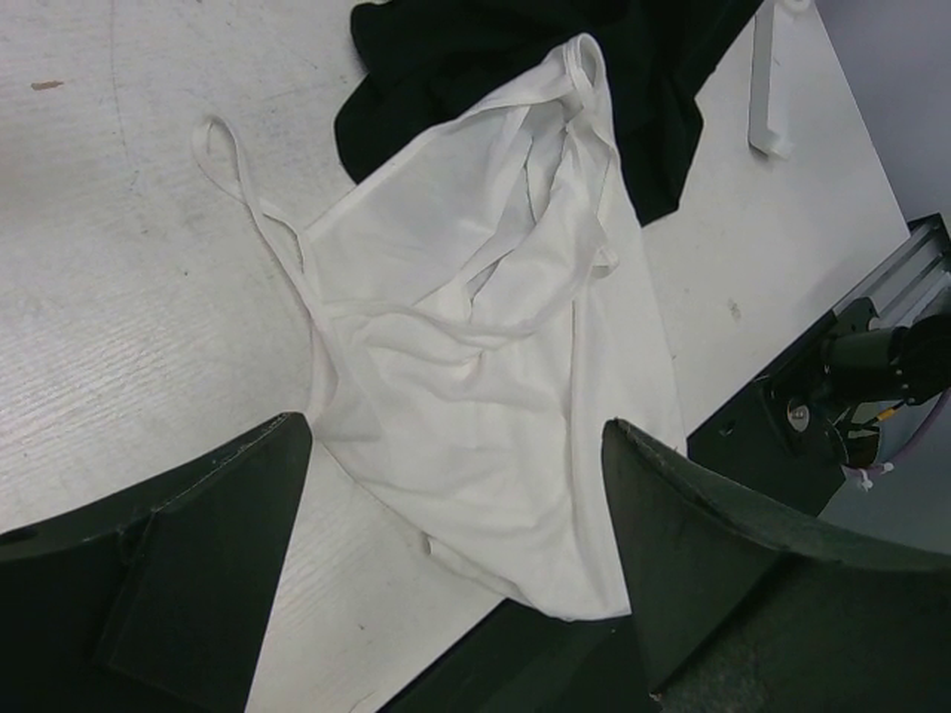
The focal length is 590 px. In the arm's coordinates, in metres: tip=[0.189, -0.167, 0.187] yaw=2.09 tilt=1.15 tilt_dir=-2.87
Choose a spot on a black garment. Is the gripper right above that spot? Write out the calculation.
Black garment: at (434, 55)
Where the gripper would land: (301, 452)
Gap right in the image ≈ 0.049 m
Gap up in the image ≈ 0.223 m
Image right, in the arm's axes = (cos(yaw), sin(yaw)) = (cos(2.09), sin(2.09)) = (-0.496, 0.868)
Image up, in the arm's axes = (-sin(yaw), cos(yaw)) = (-0.868, -0.496)
Move = gap right × image right + gap up × image up = 0.049 × (-0.496, 0.868) + 0.223 × (-0.868, -0.496) = (-0.218, -0.068) m
Goal = tip + move = (0.189, -0.167) + (-0.218, -0.068) = (-0.029, -0.235) m
Length of the move = √((-0.218)² + (-0.068)²) = 0.228 m
Lined up (within 0.02 m)? 0.228 ≥ 0.02, so no
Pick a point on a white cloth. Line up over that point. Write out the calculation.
White cloth: at (473, 285)
Where the gripper would land: (301, 452)
Gap right in the image ≈ 0.095 m
Gap up in the image ≈ 0.104 m
Image right, in the arm's axes = (cos(yaw), sin(yaw)) = (cos(2.09), sin(2.09)) = (-0.496, 0.868)
Image up, in the arm's axes = (-sin(yaw), cos(yaw)) = (-0.868, -0.496)
Move = gap right × image right + gap up × image up = 0.095 × (-0.496, 0.868) + 0.104 × (-0.868, -0.496) = (-0.137, 0.031) m
Goal = tip + move = (0.189, -0.167) + (-0.137, 0.031) = (0.052, -0.136) m
Length of the move = √((-0.137)² + 0.031²) = 0.140 m
Lined up already (within 0.02 m)? 0.140 ≥ 0.02, so no
